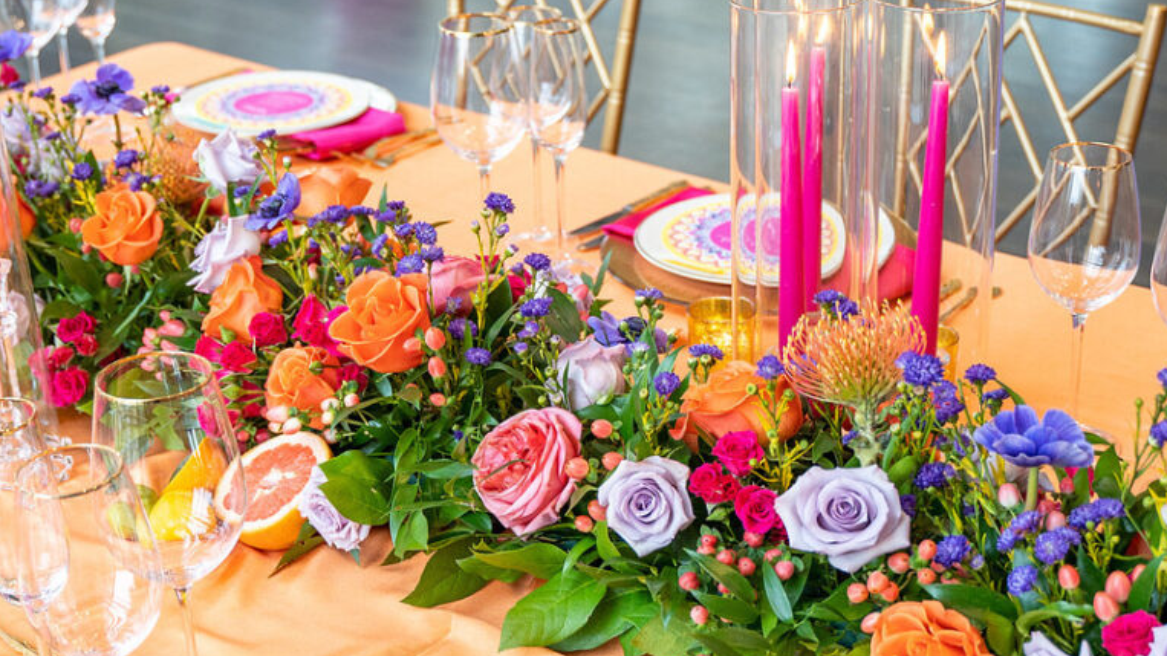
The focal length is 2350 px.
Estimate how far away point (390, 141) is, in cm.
241.0
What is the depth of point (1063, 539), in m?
1.399
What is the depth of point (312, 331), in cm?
170.7
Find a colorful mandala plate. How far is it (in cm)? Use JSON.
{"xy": [273, 103], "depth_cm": 249.0}
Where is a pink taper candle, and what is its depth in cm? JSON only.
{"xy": [932, 208], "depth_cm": 157.8}
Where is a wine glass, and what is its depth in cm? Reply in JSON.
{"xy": [184, 522], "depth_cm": 141.1}
